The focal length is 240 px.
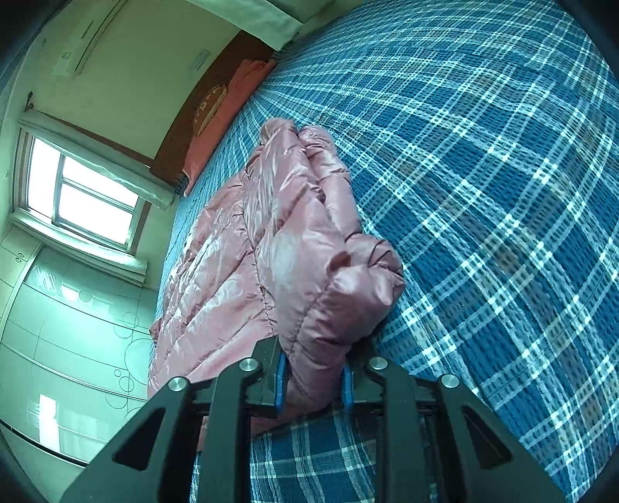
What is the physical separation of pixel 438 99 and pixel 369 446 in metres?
0.21

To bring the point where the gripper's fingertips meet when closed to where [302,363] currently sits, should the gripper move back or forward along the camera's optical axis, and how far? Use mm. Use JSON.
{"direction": "back", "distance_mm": 43}

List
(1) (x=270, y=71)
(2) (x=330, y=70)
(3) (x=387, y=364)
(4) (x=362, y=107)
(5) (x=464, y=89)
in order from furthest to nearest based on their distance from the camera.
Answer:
1. (1) (x=270, y=71)
2. (2) (x=330, y=70)
3. (4) (x=362, y=107)
4. (5) (x=464, y=89)
5. (3) (x=387, y=364)

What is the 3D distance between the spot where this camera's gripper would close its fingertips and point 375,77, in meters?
0.24

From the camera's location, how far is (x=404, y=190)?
4.99 inches

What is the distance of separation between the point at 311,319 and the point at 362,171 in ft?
0.40

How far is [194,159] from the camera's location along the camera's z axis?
4.249 feet

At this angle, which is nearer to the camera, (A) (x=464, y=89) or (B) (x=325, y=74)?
(A) (x=464, y=89)

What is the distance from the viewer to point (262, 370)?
0.08 m

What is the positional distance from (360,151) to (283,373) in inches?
6.33

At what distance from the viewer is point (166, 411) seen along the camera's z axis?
0.174 feet

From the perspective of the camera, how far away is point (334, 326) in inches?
3.22

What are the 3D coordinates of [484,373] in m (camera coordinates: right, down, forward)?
(0.067, 0.044, 0.067)

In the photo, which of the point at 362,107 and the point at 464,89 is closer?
the point at 464,89

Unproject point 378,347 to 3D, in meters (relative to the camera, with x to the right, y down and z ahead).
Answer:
(0.032, 0.043, 0.109)

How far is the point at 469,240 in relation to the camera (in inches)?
3.55

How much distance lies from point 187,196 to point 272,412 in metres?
1.56

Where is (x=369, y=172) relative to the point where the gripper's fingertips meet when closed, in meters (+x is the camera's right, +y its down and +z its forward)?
(0.038, -0.098, 0.025)

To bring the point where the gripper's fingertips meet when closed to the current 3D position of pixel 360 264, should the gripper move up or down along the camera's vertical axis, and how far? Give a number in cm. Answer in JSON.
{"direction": "up", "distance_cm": 3.5}

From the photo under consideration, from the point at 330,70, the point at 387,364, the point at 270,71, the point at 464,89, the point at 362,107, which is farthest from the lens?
the point at 270,71

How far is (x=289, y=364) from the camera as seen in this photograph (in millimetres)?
92

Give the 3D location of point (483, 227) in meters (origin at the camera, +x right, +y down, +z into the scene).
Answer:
(0.077, -0.015, 0.086)

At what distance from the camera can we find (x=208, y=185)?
756 mm

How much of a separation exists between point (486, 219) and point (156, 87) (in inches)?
83.37

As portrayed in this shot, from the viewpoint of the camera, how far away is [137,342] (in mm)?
1713

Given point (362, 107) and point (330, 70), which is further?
point (330, 70)

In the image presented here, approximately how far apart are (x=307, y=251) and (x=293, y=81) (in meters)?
0.56
